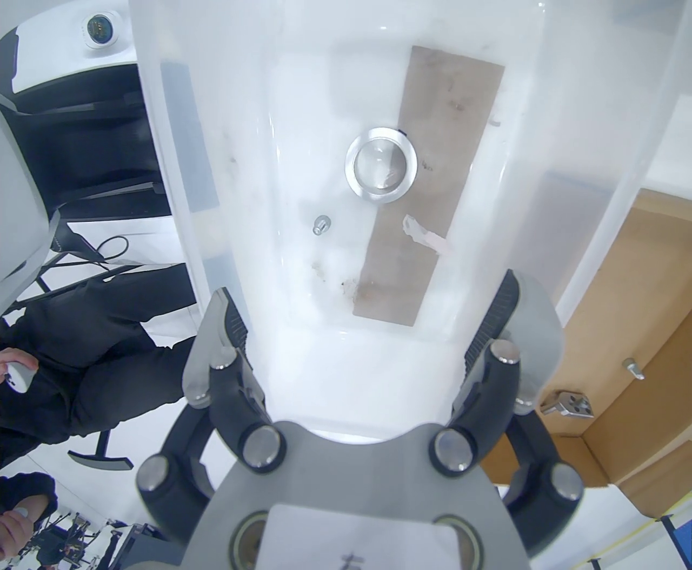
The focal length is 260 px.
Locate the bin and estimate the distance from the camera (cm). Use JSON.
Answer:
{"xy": [179, 177], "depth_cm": 10.7}

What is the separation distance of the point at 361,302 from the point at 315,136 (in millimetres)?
147

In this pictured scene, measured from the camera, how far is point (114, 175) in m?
0.535

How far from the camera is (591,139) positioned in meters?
0.172

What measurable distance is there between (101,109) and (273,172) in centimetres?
59.1

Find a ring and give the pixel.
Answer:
[380, 164]

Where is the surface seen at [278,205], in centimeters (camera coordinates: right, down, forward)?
(-6.1, -5.3, 21.0)

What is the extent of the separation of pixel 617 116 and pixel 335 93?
0.191 metres

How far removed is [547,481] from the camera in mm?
62

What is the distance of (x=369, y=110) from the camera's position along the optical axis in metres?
0.173

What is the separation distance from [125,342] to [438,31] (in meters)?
0.972

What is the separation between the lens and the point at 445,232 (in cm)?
21.1

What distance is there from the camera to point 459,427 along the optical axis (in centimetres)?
6.5

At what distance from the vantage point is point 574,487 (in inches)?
2.38

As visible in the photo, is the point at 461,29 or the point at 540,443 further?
the point at 461,29

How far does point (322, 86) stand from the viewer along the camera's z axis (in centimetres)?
16.8

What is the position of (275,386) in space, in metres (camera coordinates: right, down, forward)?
(-0.099, 0.147, 0.325)

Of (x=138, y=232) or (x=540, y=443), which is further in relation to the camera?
(x=138, y=232)

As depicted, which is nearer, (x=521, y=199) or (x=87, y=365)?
(x=521, y=199)
